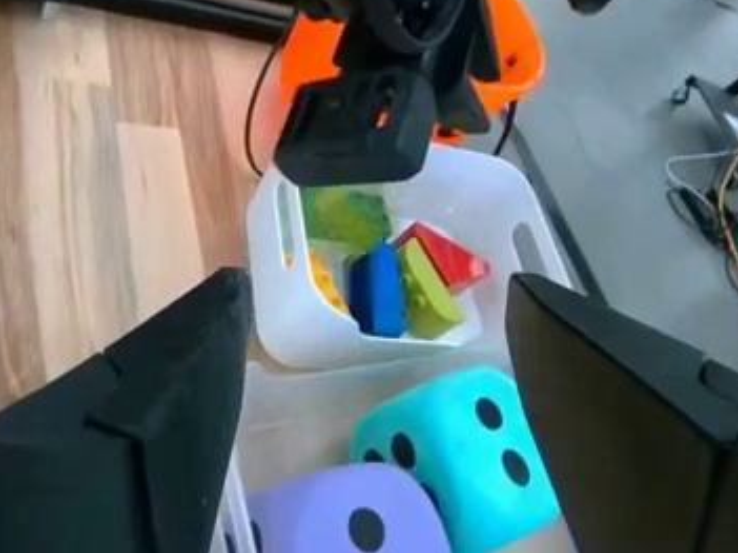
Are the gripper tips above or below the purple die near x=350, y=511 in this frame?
above

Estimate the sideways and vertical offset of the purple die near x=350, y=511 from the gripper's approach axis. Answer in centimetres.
right: 0.3 centimetres / down: 17.1 centimetres

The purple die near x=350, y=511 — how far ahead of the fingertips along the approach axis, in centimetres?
12.0 centimetres

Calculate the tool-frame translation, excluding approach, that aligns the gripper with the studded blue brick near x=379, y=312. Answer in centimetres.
right: 2.7 centimetres / down: 16.8 centimetres

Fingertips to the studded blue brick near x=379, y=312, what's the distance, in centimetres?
32.0 centimetres

